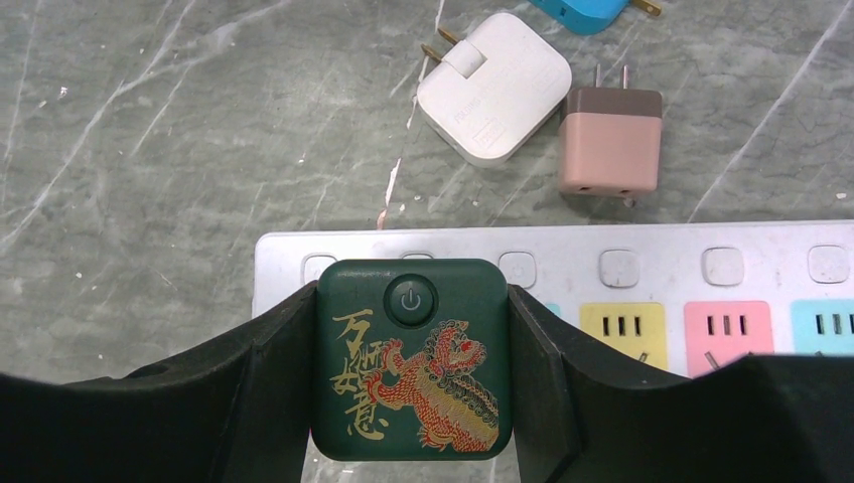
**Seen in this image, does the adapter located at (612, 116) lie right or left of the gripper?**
right

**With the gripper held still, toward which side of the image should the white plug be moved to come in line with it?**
left

